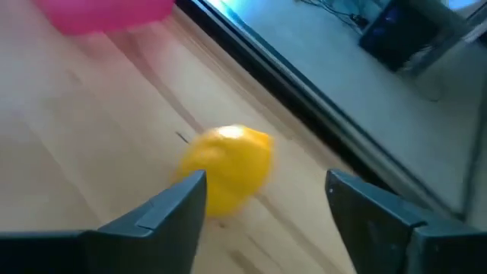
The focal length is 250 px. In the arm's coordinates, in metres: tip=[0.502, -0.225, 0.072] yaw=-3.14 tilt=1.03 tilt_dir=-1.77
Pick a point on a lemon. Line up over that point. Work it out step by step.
Lemon: pixel (227, 167)
Spot straight below the gripper: (228, 228)
Error right in the image ≈ -0.015 m
Error up in the image ≈ 0.018 m
Image right, in the arm's axes = (cos(yaw), sin(yaw)) = (cos(-3.14), sin(-3.14)) = (-1.000, -0.002)
Image up, in the arm's axes = (-sin(yaw), cos(yaw)) = (0.002, -1.000)
Move = error right × image right + error up × image up = -0.015 × (-1.000, -0.002) + 0.018 × (0.002, -1.000) = (0.015, -0.018) m
Goal = tip + move = (0.502, -0.225) + (0.015, -0.018) = (0.517, -0.243) m
Length of the move = √(0.015² + (-0.018)²) = 0.023 m
Lined up before moving (within 0.02 m)? 0.023 ≥ 0.02, so no
